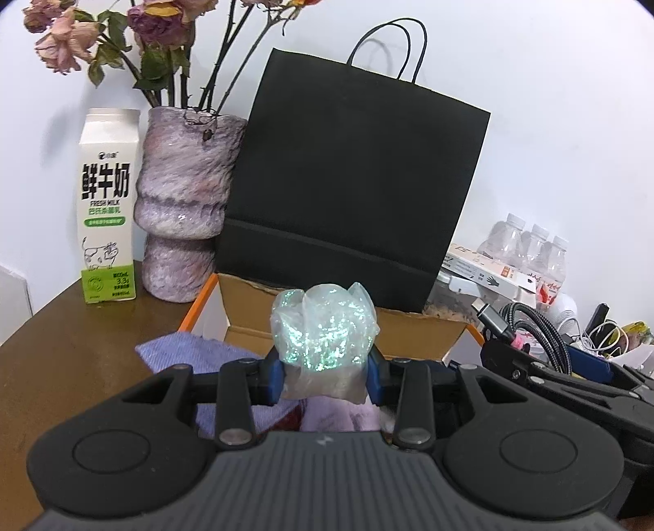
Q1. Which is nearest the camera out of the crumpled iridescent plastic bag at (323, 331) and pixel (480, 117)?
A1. The crumpled iridescent plastic bag at (323, 331)

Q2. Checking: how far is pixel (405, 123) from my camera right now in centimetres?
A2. About 28.3 cm

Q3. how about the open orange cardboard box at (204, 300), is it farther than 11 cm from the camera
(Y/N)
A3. Y

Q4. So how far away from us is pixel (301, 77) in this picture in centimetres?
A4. About 27.1 cm

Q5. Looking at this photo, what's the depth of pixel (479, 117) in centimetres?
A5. About 26.6 cm

